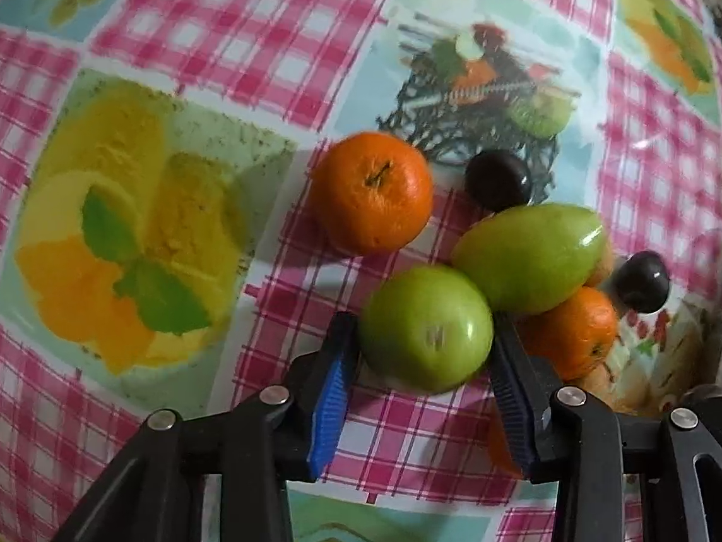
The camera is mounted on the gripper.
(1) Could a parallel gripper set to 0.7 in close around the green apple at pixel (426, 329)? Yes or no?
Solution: no
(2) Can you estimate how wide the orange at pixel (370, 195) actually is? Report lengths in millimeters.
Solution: I'd estimate 38 mm.
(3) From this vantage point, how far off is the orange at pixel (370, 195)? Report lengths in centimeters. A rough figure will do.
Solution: 11 cm from the camera.
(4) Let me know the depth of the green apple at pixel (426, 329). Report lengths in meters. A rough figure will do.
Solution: 0.10 m, roughly.
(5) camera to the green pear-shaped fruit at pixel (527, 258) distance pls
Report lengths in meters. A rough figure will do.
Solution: 0.12 m, roughly.
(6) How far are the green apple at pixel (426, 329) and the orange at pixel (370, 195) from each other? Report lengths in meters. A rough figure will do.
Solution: Straight line: 0.04 m.
